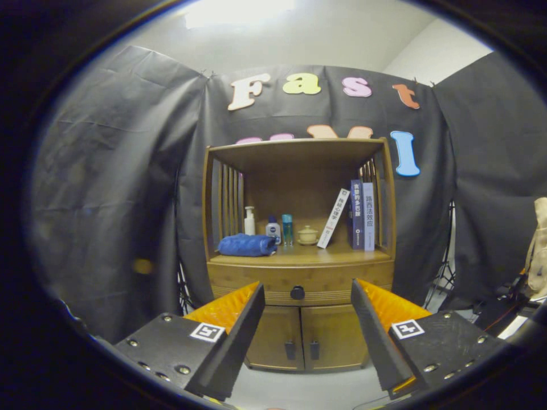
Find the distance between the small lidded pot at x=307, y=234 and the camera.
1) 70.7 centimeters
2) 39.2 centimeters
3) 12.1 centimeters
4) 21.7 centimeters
1

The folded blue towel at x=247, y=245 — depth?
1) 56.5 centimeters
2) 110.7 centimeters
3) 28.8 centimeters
1

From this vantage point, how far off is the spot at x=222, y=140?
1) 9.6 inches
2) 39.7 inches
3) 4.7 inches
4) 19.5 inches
2

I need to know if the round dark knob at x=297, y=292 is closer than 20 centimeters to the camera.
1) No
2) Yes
1

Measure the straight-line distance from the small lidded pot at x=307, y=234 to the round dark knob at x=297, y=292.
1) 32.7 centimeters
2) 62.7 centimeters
1

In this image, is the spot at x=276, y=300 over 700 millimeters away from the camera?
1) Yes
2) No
2

